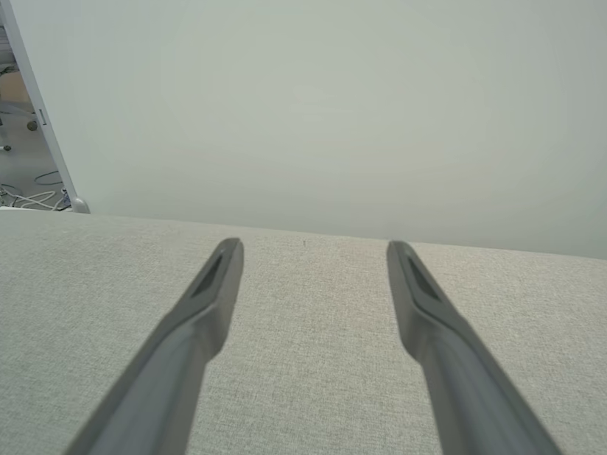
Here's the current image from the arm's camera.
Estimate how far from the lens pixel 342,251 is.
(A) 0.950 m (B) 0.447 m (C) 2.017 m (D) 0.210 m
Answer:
B
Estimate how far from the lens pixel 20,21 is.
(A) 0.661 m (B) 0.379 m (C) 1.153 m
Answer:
A
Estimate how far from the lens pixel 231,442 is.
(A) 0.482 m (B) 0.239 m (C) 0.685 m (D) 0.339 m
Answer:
B
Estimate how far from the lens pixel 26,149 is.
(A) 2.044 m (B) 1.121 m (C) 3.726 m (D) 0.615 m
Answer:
A
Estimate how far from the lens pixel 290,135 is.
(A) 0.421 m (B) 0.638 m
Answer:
B
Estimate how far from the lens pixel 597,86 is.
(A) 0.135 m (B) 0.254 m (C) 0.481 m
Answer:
C
